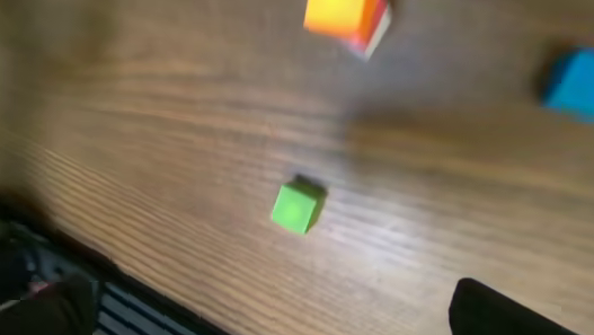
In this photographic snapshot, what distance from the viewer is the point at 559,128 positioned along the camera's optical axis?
21.3cm

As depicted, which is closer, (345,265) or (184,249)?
(345,265)

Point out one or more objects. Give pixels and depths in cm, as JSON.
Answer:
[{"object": "blue cube", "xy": [588, 82], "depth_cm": 18.4}, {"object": "orange cube", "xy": [346, 8], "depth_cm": 16.4}, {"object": "green cube", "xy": [295, 205], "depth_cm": 24.2}]

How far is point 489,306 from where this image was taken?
0.276 ft

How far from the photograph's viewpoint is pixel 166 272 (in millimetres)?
317

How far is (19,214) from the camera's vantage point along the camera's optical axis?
0.368 m

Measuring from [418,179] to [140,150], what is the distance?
222 millimetres

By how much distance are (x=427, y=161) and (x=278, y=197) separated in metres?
0.097

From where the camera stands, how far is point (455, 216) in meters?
0.235

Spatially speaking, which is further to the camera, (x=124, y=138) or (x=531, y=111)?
(x=124, y=138)

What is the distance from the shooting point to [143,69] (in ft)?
0.972

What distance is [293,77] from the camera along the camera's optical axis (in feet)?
0.843

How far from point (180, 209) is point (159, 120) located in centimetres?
7.6

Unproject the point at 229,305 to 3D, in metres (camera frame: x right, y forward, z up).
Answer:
(-0.056, 0.300, -0.115)

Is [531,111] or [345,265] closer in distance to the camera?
[531,111]

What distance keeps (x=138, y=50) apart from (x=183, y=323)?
0.234 metres

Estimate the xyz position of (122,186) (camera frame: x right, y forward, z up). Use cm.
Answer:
(-15.6, 31.9, -1.7)

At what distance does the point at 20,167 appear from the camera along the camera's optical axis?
0.361 m
